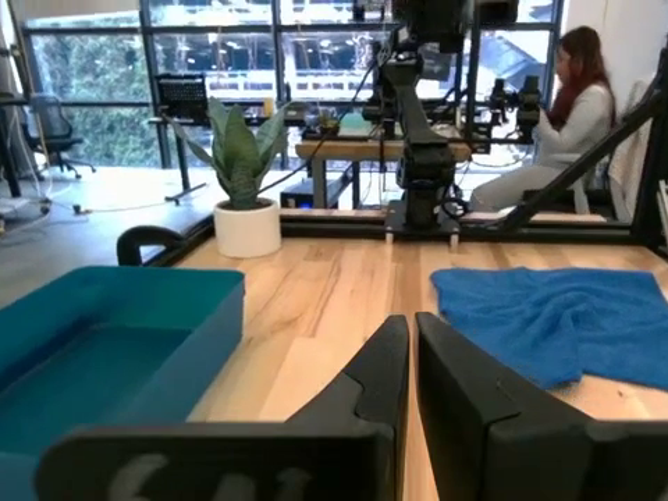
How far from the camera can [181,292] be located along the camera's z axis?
484 millimetres

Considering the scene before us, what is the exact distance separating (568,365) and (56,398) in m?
0.447

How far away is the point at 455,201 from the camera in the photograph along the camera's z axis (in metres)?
0.746

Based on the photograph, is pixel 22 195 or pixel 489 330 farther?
pixel 22 195

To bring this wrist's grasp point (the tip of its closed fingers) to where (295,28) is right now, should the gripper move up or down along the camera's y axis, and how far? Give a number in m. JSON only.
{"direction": "up", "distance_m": 1.691}

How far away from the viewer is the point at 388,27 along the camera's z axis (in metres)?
0.544

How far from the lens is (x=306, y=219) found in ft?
2.722

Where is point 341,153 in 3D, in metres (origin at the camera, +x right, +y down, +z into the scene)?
(0.033, -0.385, 1.804)

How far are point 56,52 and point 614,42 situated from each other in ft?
14.157

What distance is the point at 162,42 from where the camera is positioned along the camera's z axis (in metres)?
3.616

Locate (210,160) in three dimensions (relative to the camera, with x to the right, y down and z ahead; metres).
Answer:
(-0.188, -0.138, 0.708)

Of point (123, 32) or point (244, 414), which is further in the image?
point (123, 32)

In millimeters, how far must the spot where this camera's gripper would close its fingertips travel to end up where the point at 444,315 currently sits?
414

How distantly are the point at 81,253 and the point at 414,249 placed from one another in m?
2.432

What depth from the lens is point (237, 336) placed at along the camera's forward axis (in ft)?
1.498

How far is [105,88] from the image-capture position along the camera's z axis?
3816 mm

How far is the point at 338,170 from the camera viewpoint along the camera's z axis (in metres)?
2.702

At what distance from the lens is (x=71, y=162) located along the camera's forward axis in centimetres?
399.4

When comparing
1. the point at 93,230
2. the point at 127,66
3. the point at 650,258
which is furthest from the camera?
the point at 127,66

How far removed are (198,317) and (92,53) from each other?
4055 mm

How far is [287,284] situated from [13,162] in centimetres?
362.2

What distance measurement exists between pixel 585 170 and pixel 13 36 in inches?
164.36

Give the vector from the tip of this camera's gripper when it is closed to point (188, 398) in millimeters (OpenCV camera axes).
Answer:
(-130, 95, 247)

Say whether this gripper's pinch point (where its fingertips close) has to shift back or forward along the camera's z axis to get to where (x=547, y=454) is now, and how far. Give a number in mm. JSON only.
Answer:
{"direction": "back", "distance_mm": 68}

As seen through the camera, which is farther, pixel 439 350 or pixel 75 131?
pixel 75 131

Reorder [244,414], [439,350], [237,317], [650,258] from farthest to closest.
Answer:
[650,258]
[237,317]
[244,414]
[439,350]

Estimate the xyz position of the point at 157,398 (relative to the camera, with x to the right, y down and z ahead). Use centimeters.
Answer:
(-11.8, 10.0, 30.9)
